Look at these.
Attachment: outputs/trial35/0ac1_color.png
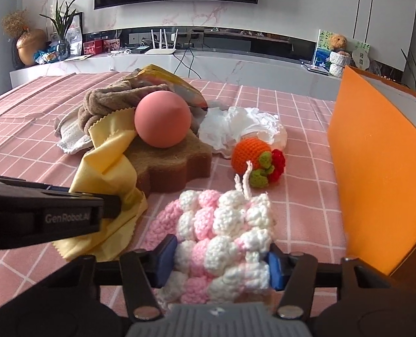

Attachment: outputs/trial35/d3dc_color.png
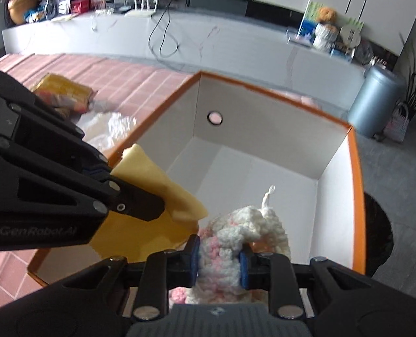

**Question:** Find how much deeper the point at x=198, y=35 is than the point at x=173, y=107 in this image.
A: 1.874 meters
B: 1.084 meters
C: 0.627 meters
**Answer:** B

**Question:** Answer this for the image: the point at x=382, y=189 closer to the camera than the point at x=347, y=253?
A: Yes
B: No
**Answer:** B

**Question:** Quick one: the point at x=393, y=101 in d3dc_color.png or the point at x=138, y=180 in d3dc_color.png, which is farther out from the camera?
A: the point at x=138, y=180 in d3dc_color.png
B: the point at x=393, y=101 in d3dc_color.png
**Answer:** B

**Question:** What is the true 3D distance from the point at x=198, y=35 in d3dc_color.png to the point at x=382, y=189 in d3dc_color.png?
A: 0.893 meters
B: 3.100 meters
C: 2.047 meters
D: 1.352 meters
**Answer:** D

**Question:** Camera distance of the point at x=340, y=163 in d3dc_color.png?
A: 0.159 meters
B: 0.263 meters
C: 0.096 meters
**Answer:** B

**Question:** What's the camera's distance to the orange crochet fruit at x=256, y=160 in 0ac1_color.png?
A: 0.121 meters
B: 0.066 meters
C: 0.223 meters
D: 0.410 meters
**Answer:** C

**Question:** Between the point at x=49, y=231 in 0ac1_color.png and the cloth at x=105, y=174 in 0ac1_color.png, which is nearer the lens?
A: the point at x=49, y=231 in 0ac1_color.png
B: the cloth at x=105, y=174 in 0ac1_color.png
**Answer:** A

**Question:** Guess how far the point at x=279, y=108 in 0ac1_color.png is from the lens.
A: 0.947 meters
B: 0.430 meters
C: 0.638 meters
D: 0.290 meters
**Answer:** B

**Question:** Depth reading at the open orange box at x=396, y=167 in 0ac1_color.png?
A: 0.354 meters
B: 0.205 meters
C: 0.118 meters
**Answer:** C

